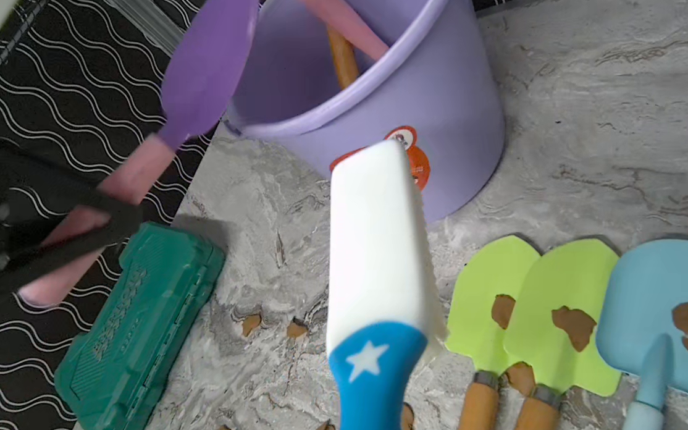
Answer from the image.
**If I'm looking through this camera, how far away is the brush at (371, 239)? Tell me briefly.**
Depth: 13.9 cm.

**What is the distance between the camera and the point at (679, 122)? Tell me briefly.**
That's 30.2 cm.

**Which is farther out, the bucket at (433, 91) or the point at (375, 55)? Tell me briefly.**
The point at (375, 55).

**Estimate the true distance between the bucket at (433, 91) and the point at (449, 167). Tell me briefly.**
About 7.2 cm.

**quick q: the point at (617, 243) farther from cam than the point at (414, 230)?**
Yes.

